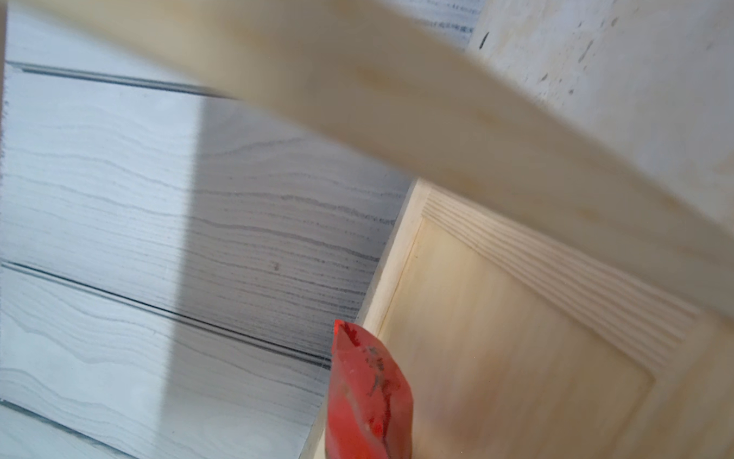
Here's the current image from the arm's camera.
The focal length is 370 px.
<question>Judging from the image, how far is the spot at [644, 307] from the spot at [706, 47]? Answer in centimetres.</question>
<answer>8.5 cm.</answer>
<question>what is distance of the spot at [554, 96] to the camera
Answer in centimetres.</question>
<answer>16.9 cm.</answer>
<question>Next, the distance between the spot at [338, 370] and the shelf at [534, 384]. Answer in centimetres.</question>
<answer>6.5 cm.</answer>
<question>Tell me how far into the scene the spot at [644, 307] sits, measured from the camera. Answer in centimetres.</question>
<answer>8.8 cm.</answer>
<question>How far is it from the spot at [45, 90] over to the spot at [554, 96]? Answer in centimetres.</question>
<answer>28.8 cm.</answer>
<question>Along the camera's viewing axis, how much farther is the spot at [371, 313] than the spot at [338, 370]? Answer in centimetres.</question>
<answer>11.8 cm.</answer>
